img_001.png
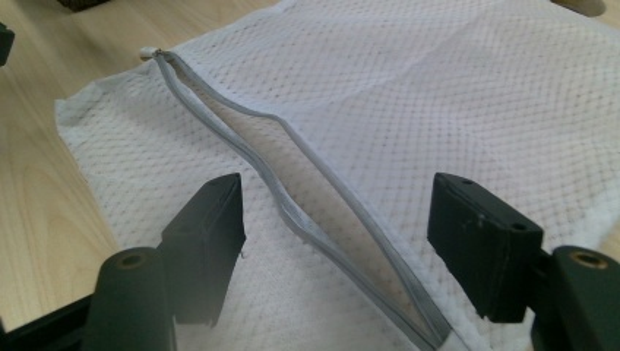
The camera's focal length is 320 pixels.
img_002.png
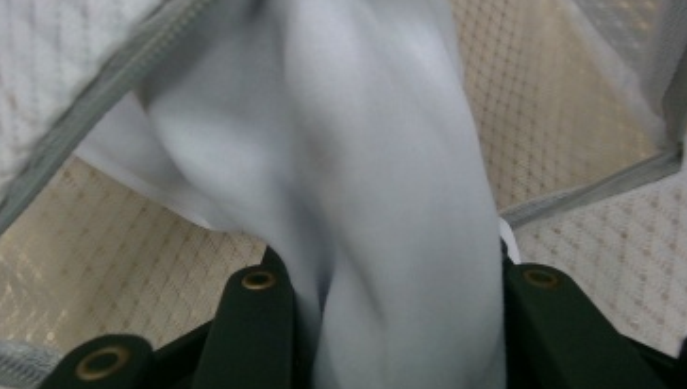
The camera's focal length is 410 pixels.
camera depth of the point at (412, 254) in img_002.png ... 6 centimetres.
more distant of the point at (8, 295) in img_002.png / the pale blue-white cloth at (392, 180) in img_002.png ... The point at (8, 295) in img_002.png.
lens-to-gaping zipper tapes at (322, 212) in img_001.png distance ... 17 centimetres.
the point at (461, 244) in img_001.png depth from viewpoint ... 8 centimetres.
